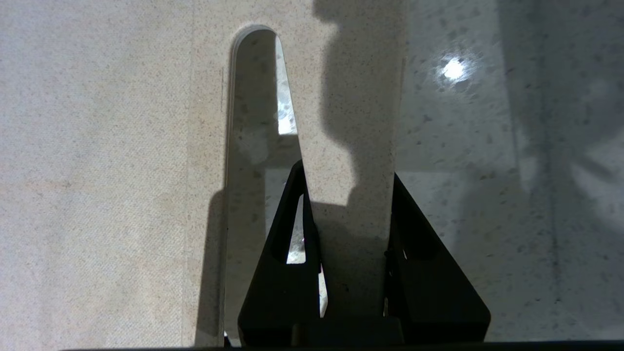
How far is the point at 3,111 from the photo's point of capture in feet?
0.552
